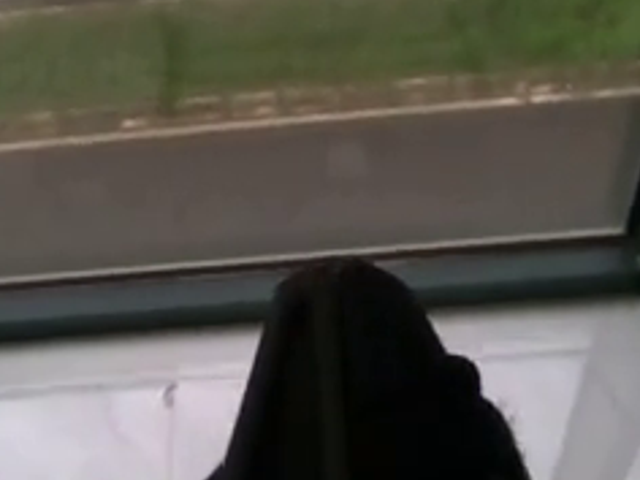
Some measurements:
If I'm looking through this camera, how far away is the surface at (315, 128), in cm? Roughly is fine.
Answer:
The depth is 146 cm.
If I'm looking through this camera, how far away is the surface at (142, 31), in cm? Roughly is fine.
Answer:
The depth is 129 cm.
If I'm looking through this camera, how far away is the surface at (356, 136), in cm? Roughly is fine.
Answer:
The depth is 148 cm.
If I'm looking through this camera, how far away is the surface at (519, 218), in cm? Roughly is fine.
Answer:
The depth is 165 cm.
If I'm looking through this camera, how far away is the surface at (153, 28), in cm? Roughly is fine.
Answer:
The depth is 129 cm.
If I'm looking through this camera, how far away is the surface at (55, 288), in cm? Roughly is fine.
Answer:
The depth is 157 cm.
